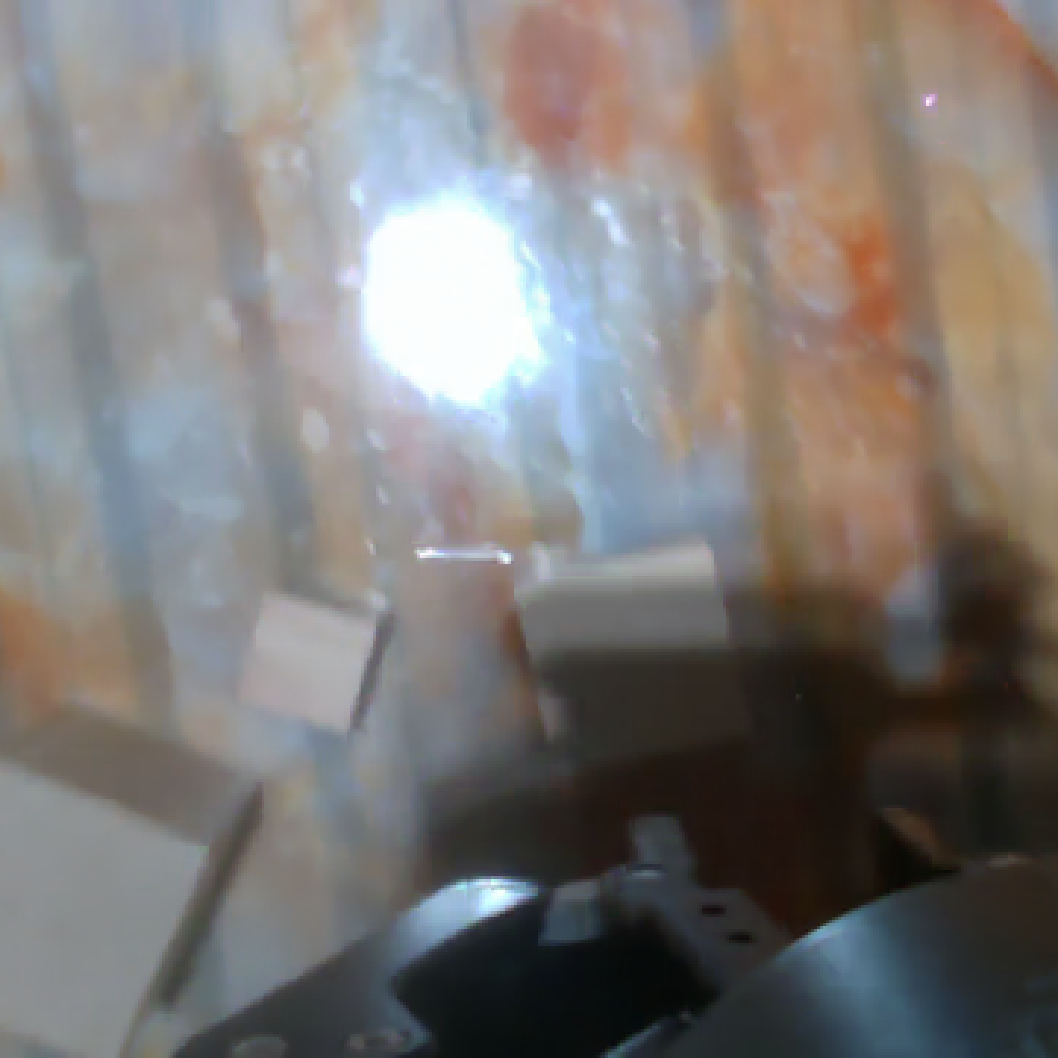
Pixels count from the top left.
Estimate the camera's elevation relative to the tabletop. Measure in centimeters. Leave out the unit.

37.2

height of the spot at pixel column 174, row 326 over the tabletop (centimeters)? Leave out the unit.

0.0

